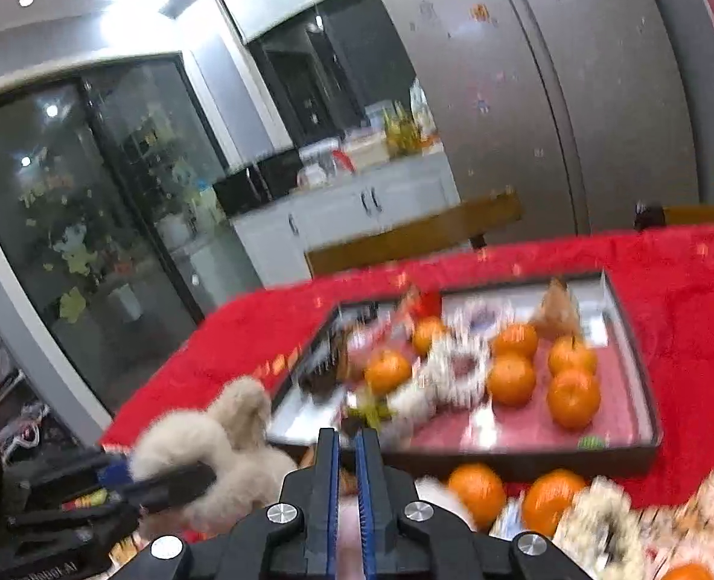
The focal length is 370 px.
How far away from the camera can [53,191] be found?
1.262 metres

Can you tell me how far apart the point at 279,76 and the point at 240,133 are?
0.454m

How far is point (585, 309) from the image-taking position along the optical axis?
317 millimetres

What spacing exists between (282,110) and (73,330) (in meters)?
1.745

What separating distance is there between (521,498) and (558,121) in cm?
115.1

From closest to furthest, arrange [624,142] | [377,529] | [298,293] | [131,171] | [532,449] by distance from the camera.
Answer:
[377,529]
[532,449]
[298,293]
[624,142]
[131,171]

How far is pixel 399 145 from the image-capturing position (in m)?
1.675

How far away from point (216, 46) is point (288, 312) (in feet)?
7.454

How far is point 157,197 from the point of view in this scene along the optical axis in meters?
1.820

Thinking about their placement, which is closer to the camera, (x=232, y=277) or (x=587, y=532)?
(x=587, y=532)

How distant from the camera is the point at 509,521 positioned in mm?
165

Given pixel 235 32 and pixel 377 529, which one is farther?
pixel 235 32

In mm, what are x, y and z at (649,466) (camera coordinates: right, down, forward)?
(180, 96, 153)

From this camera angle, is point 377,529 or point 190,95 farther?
point 190,95

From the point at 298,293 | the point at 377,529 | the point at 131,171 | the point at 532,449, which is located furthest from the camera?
the point at 131,171

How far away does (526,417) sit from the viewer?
242 mm

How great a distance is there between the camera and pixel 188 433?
0.489 ft

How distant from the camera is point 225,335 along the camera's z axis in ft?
1.964

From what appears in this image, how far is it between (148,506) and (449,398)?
0.711 ft

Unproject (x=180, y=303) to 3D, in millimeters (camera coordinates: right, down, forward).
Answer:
(-972, 54, 1898)

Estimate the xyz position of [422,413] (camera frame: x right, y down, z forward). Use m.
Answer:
(0.051, 0.093, 0.270)

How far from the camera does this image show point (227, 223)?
2257 millimetres

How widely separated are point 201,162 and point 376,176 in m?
1.198
